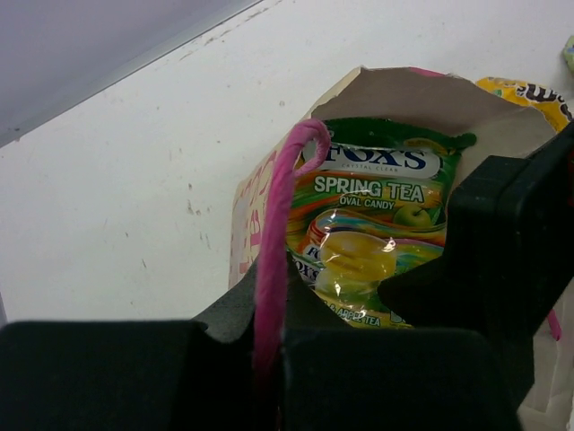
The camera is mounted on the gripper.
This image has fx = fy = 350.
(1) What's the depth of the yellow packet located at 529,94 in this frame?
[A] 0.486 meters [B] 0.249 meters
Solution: [B]
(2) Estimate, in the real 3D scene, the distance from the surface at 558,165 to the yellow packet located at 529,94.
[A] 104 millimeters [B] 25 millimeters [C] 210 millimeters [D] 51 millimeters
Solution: [C]
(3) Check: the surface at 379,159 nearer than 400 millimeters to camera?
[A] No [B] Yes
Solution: [B]
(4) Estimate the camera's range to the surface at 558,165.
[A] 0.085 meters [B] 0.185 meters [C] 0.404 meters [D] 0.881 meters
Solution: [A]
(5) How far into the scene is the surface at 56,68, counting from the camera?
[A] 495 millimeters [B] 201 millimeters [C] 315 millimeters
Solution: [A]
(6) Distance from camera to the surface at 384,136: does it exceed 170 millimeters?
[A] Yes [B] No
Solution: [A]
